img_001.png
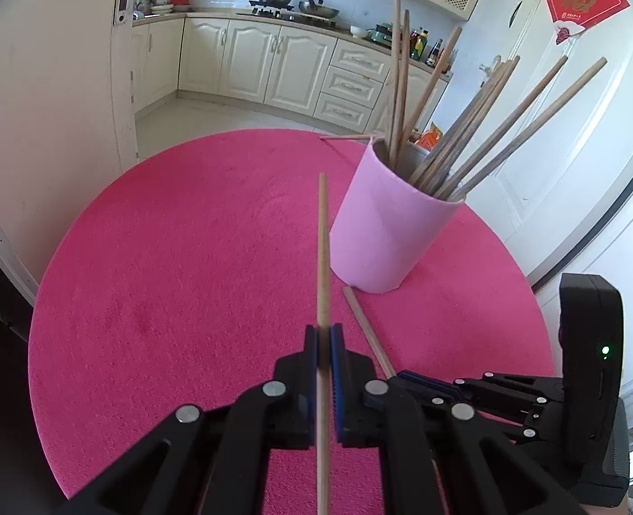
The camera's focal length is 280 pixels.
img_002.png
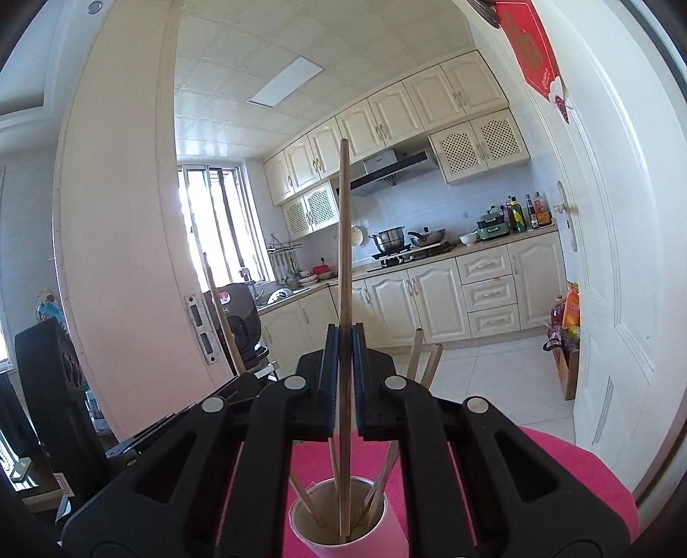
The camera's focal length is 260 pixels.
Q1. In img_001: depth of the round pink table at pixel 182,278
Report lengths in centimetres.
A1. 20.1 centimetres

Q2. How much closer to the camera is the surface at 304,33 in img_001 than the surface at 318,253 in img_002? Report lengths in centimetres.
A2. 174.0 centimetres

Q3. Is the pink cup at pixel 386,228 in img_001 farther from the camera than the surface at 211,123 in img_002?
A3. no

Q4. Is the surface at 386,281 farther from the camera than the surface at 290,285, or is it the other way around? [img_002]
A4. the surface at 290,285

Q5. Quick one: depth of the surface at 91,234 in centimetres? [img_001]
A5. 19.5 centimetres

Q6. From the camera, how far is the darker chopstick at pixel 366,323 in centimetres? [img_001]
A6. 21.9 centimetres

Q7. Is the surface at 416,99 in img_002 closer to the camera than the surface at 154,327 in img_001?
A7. no

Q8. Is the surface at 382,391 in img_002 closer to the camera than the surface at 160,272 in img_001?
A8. yes

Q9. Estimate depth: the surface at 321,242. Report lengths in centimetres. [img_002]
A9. 315.9 centimetres

